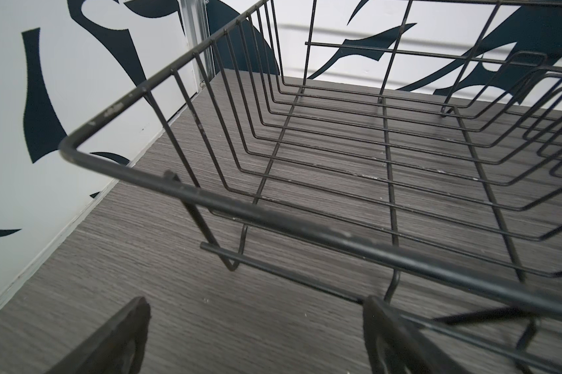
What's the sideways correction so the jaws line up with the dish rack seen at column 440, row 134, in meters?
0.238 meters to the right
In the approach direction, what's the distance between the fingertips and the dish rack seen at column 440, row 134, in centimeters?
21.3 centimeters
